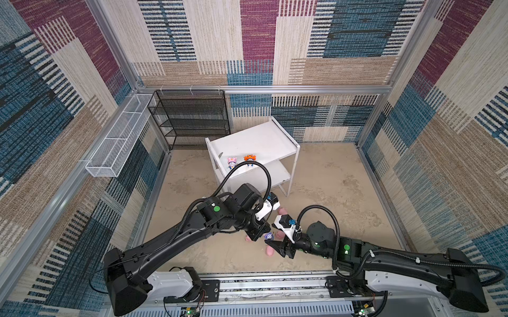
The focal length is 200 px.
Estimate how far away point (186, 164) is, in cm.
115.8
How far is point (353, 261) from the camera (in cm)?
53.3
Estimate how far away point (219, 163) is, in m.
0.681
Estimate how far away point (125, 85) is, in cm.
89.1
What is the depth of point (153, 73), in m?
0.911
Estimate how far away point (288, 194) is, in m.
0.977
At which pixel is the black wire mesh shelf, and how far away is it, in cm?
(186, 118), 112.0 cm
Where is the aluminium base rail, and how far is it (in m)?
(251, 295), 0.741 m
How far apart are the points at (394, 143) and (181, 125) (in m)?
1.120
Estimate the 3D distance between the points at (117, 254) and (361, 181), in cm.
106.9
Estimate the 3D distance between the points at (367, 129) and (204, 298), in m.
1.177
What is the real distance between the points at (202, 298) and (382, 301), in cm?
65.2
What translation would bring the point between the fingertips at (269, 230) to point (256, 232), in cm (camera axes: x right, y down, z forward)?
-4.5, -2.5, -9.2
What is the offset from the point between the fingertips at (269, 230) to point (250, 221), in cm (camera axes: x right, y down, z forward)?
-6.2, -6.0, -10.2
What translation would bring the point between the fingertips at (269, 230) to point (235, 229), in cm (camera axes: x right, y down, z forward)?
-10.9, -3.2, -8.8
